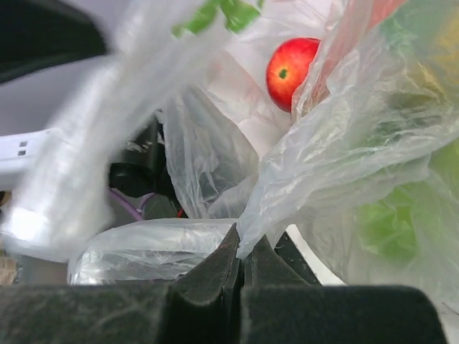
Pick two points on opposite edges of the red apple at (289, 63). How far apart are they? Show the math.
True size ≈ 6.7 cm
Opposite edges: (273, 101), (301, 37)
Size in pixels = √((301 - 273)² + (101 - 37)²) = 70 px
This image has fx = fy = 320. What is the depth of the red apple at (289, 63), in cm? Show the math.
Distance from the camera = focal length · true size / size in pixels = 320 · 6.7 / 70 = 30.6 cm
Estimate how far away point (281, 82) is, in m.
0.310
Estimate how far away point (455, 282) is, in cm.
23.9
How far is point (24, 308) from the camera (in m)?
0.033
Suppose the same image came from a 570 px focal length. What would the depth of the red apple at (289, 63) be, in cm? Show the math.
Distance from the camera = focal length · true size / size in pixels = 570 · 6.7 / 70 = 54.6 cm
